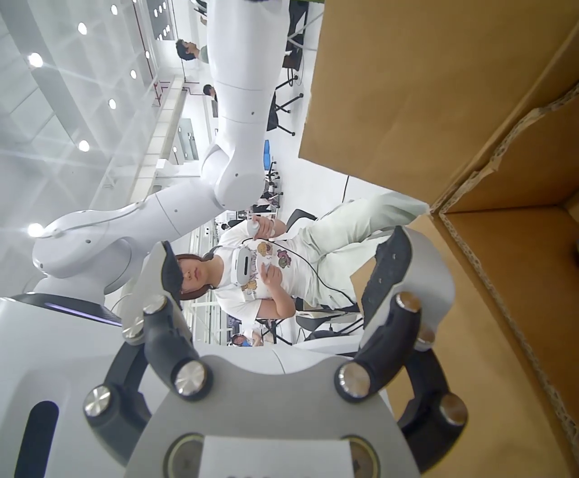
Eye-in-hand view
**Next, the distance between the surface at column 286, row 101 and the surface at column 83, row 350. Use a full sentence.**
distance from the surface at column 286, row 101 to the surface at column 83, row 350 is roughly 340.9 cm

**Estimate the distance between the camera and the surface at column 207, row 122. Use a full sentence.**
The surface at column 207, row 122 sits 530.6 cm from the camera.

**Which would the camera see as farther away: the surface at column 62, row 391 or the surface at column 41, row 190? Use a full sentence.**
In terms of distance to the camera, between the surface at column 62, row 391 and the surface at column 41, row 190 the larger belongs to the surface at column 41, row 190.

